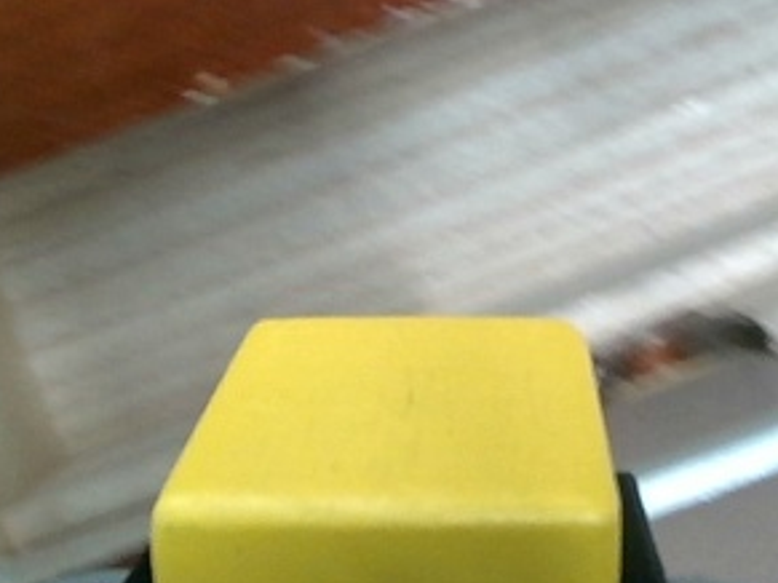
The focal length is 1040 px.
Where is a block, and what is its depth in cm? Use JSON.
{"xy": [380, 538], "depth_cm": 11.1}
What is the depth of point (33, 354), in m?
0.271
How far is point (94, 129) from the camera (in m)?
0.181
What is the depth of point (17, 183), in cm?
26.9
